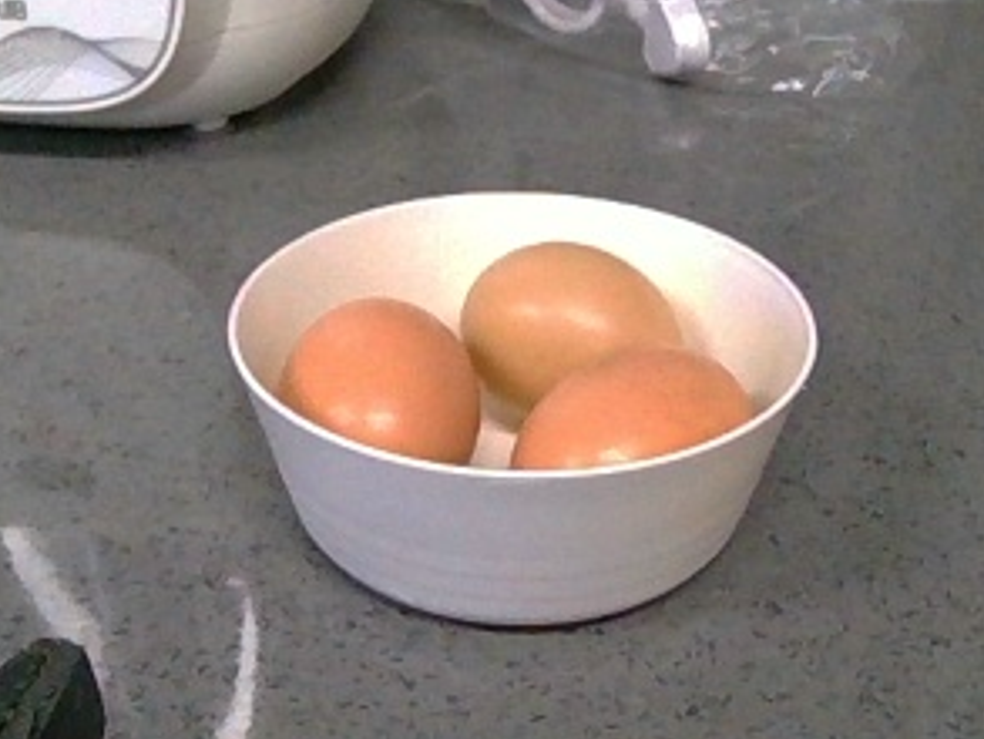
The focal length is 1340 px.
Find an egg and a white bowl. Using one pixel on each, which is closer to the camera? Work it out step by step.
Egg: pixel (384, 374), depth: about 26.7 cm
White bowl: pixel (481, 542), depth: about 23.8 cm
Compare the depths: 23.8 < 26.7
Closer: white bowl
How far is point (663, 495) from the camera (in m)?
0.235
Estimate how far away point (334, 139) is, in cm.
48.7
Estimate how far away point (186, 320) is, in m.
0.368
